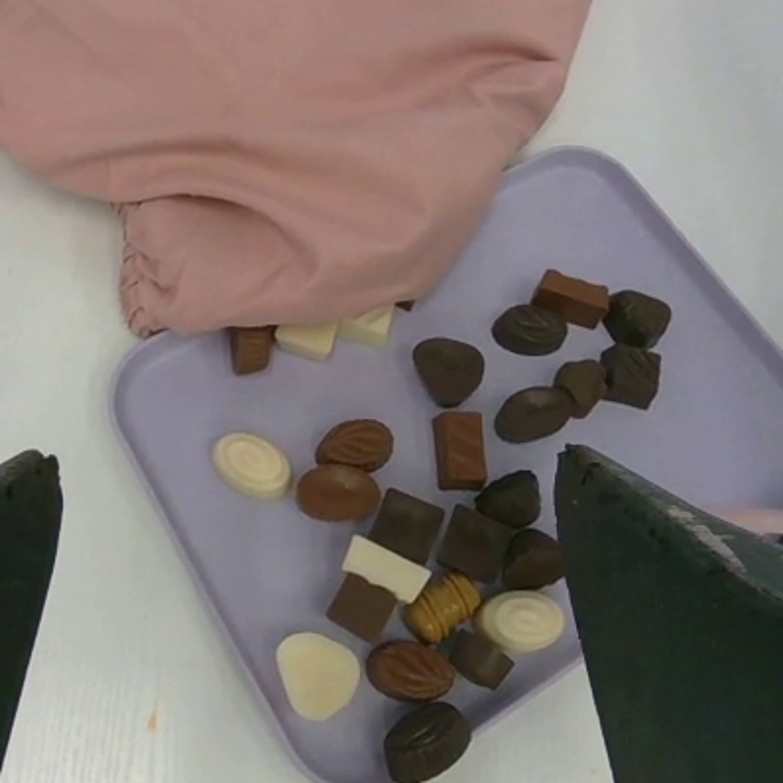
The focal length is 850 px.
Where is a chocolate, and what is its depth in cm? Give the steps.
Pixel: (445, 357)
Edge pixels: (447, 339), (447, 406)
Size in pixels = 406 - 339 = 67 px
True size ≈ 3.1 cm
Distance from the camera = focal length × true size / size in pixels = 850 × 3.1 / 67 = 39.3 cm
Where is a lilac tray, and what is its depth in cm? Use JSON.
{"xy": [734, 439], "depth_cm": 41.5}
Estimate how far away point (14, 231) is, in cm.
43.1
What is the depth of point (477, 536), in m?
0.366
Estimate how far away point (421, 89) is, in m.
0.446
